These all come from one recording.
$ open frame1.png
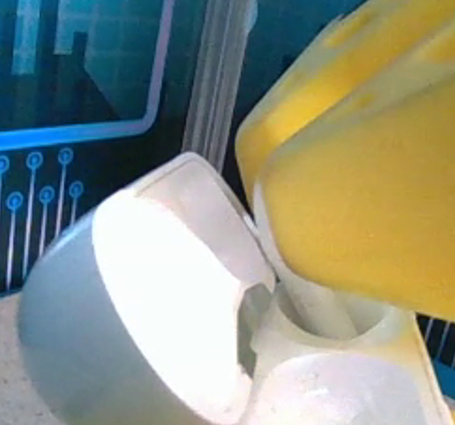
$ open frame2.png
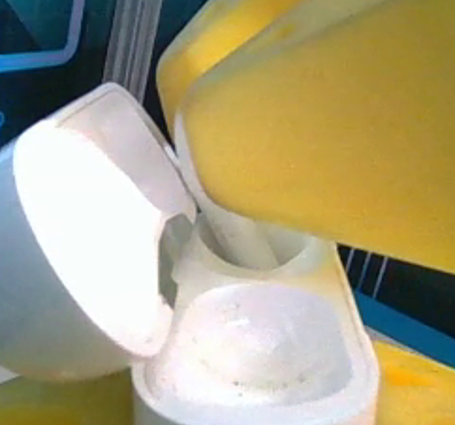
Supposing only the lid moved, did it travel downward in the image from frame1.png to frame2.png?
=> no
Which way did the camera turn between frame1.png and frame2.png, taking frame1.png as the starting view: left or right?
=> right
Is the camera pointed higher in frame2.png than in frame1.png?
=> no
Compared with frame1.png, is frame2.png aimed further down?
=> yes
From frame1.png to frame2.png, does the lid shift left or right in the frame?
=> left
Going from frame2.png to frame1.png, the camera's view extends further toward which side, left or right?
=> left
